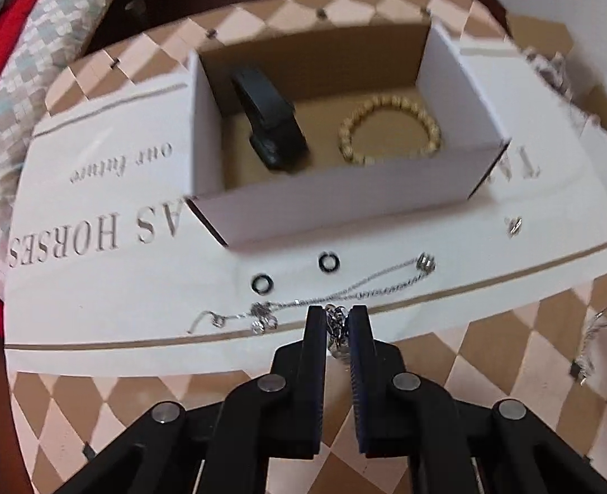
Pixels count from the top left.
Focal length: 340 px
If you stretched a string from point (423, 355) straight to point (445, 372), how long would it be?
0.019 meters
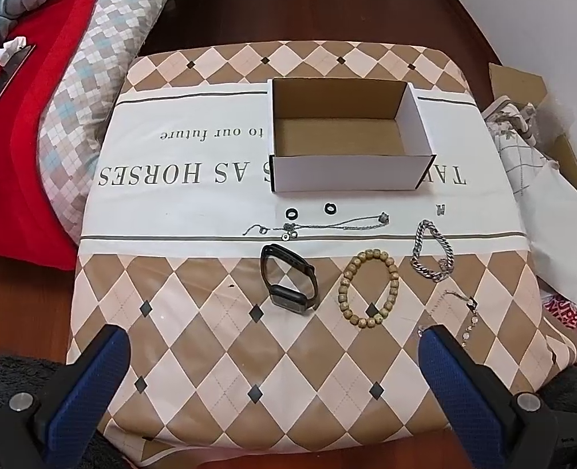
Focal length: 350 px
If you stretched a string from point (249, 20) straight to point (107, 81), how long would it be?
0.980 meters
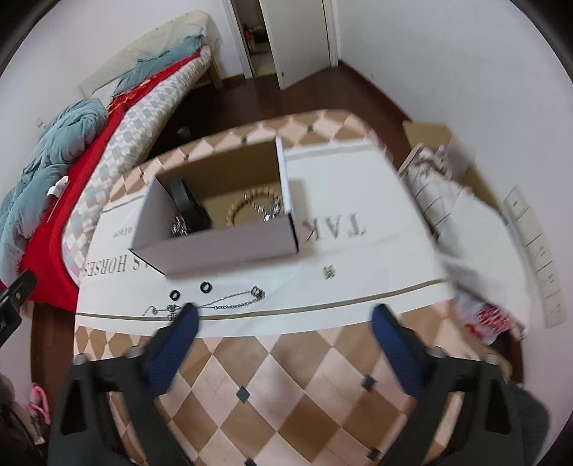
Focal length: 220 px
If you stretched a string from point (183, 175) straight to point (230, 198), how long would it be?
0.074 meters
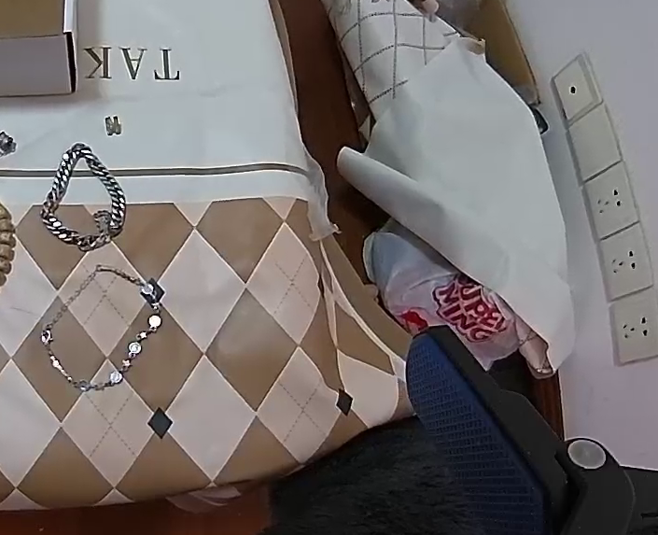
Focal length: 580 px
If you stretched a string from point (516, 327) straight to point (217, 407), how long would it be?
0.514 meters
